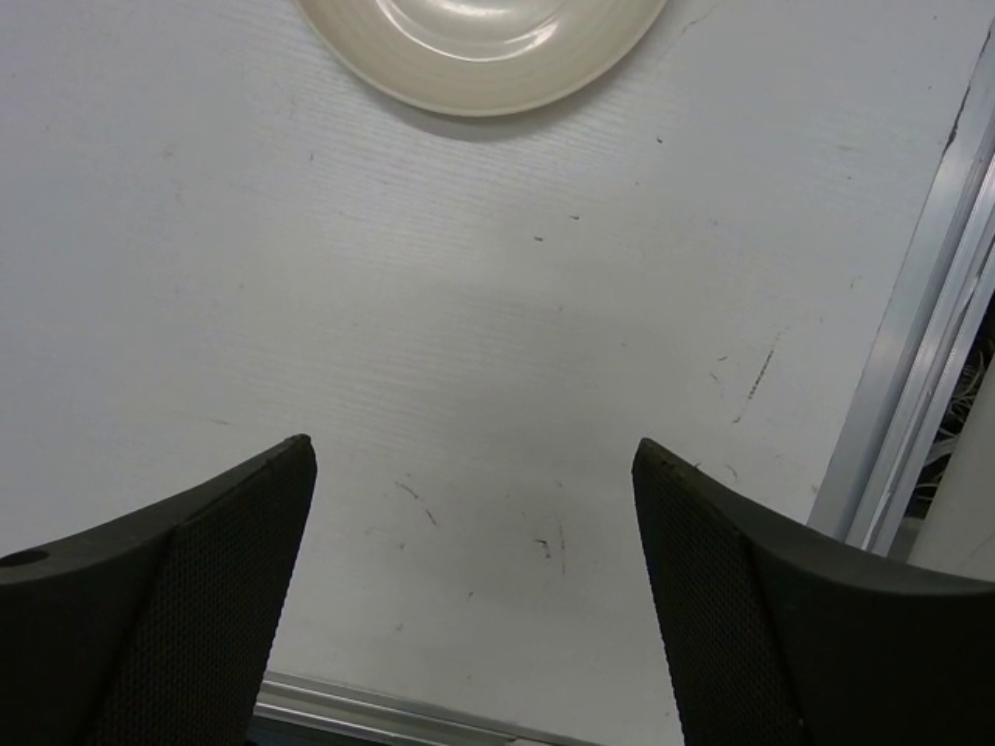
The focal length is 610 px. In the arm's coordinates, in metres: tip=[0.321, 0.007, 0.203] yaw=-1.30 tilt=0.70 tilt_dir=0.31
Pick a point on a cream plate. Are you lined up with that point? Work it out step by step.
Cream plate: pixel (468, 58)
Where the gripper would land if it went straight down: (500, 346)
Error right in the image: about -0.016 m
Error up in the image: about 0.147 m
Image right, in the arm's axes = (cos(yaw), sin(yaw)) = (cos(-1.30), sin(-1.30)) = (0.267, -0.964)
Image up, in the arm's axes = (-sin(yaw), cos(yaw)) = (0.964, 0.267)
Move = error right * image right + error up * image up = -0.016 * (0.267, -0.964) + 0.147 * (0.964, 0.267) = (0.137, 0.055) m
New position = tip + move = (0.321, 0.007) + (0.137, 0.055) = (0.458, 0.062) m
Length of the move = sqrt(0.137^2 + 0.055^2) = 0.148 m
Lined up (within 0.02 m)? 0.148 >= 0.02, so no
